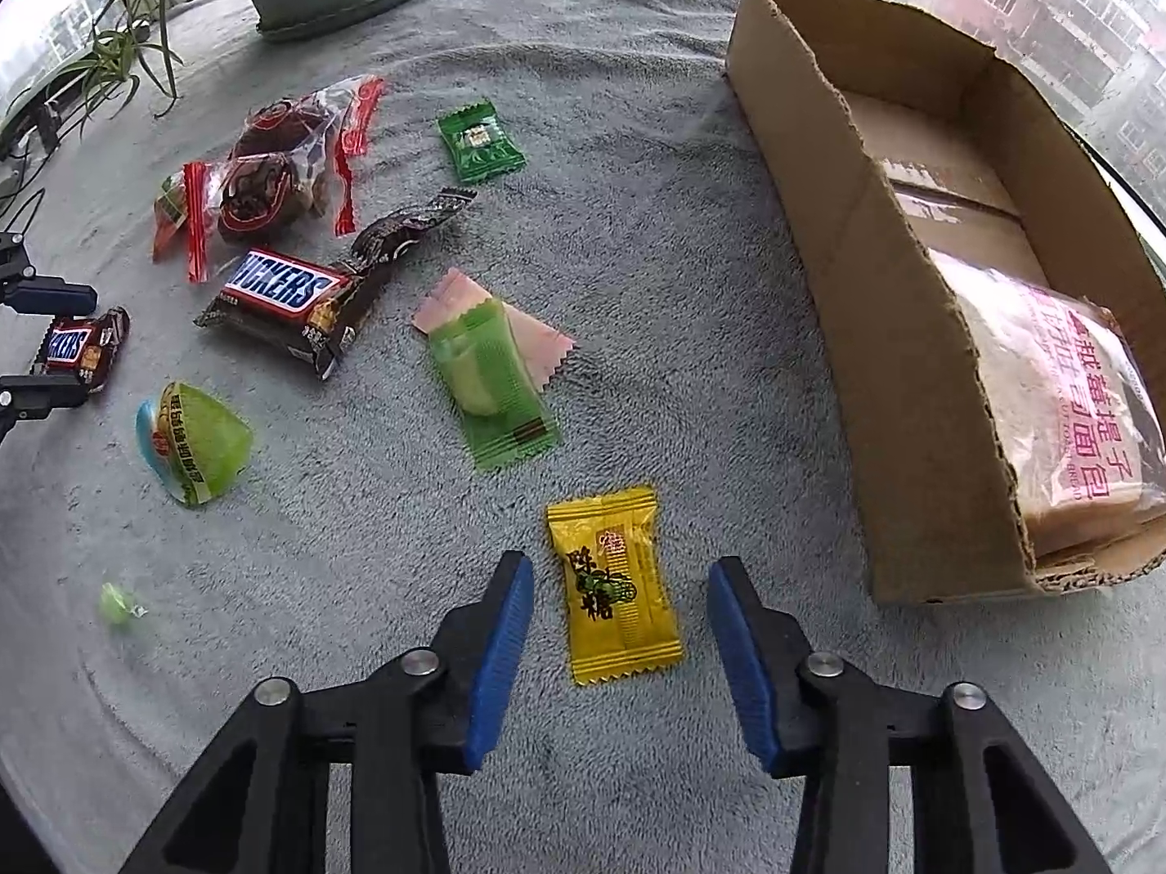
Q1. Measuring x from the photo's centre, increasing to the right, is the cardboard box at pixel (900, 142)'s horizontal error negative or positive?
a) negative
b) positive
A1. b)

Q2. Cropping away the half of the image with the part of the cardboard box at pixel (900, 142), which half would be kept, left or right?
a) left
b) right
A2. a)

